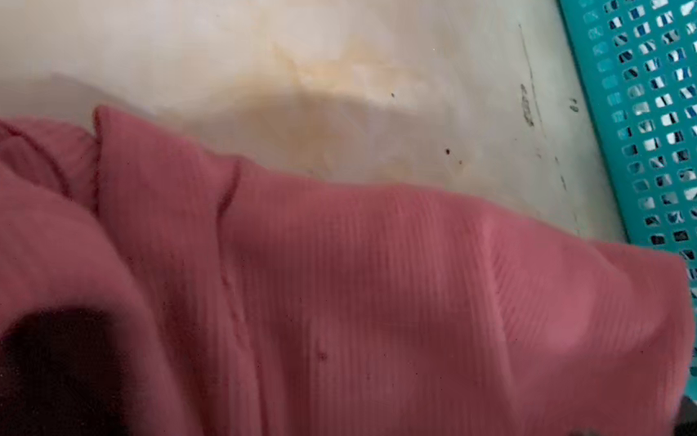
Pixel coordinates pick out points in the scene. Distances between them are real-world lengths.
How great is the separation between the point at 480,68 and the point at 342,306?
17.0 centimetres

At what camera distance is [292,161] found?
5.83 inches

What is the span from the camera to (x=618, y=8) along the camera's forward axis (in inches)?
13.03

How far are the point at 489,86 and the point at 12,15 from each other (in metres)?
0.201

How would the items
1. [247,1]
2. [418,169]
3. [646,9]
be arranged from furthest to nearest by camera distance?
[646,9] → [418,169] → [247,1]

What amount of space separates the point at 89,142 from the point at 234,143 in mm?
39

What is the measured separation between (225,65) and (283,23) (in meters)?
0.029

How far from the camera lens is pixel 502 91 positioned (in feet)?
0.866

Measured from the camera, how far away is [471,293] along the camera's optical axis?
0.385 ft

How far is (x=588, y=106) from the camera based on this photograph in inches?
14.28

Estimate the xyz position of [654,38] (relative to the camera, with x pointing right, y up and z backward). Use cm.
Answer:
(18.2, 10.0, -31.9)

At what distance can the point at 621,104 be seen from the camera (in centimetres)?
33.9

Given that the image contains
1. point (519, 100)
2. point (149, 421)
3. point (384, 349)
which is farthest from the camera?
point (519, 100)

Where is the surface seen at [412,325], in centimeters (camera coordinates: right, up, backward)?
(1.3, -2.0, -11.6)

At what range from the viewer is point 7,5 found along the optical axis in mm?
100

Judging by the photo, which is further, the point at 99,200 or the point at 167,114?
the point at 167,114

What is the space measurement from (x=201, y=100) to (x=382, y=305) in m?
0.062

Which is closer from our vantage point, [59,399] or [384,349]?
[59,399]

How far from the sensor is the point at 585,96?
36.1 cm

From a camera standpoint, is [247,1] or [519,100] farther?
[519,100]

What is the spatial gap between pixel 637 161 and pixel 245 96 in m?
0.285

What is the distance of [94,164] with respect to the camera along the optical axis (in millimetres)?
99

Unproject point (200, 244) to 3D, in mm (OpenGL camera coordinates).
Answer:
(-28, -4, -104)
